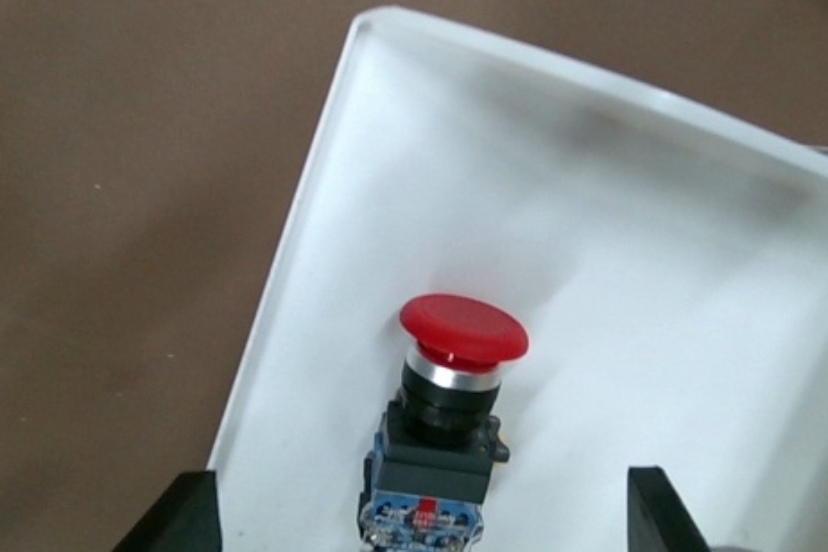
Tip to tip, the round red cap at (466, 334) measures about 1.5 inches.
